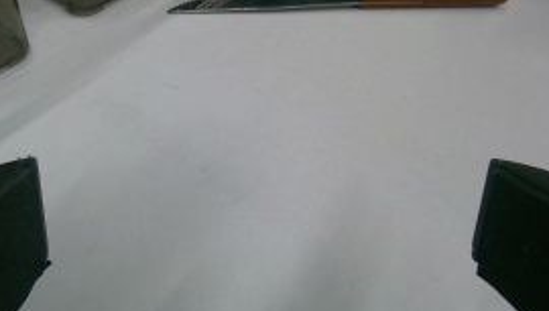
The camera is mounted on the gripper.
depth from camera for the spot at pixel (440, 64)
around 24.1 centimetres
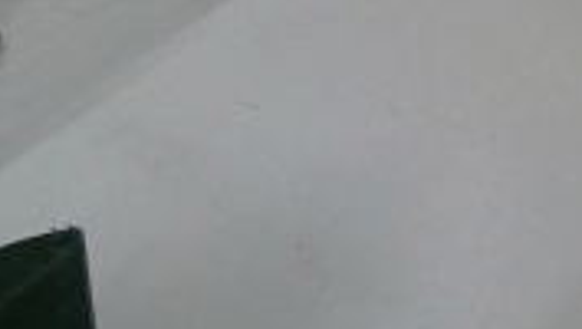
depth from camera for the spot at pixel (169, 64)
around 20.1 centimetres
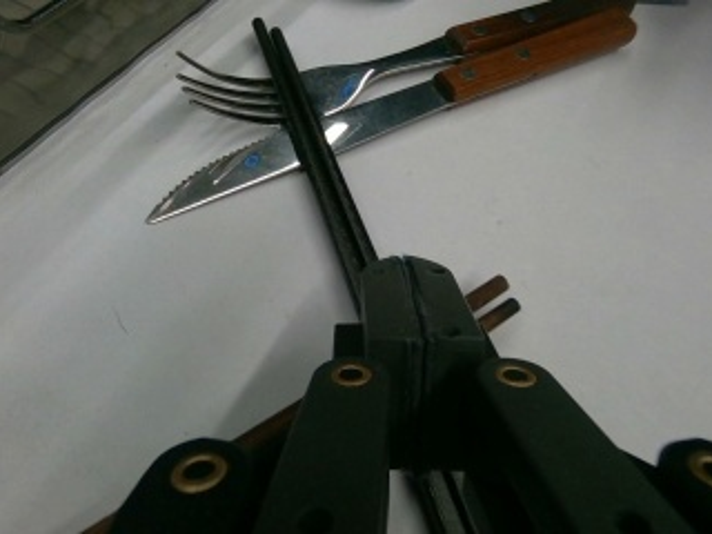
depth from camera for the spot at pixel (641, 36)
around 21.3 centimetres
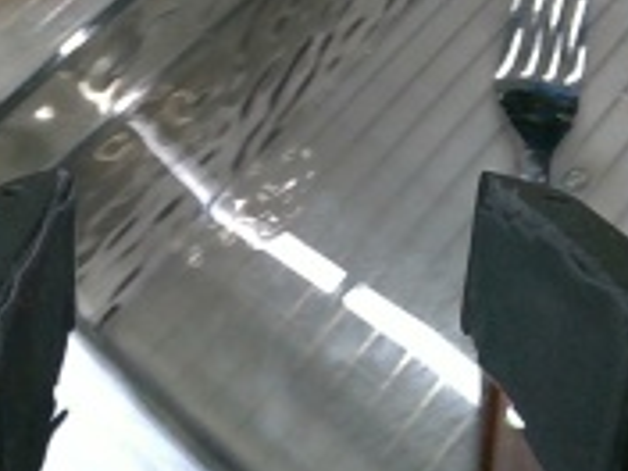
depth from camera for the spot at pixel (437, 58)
around 24.9 centimetres
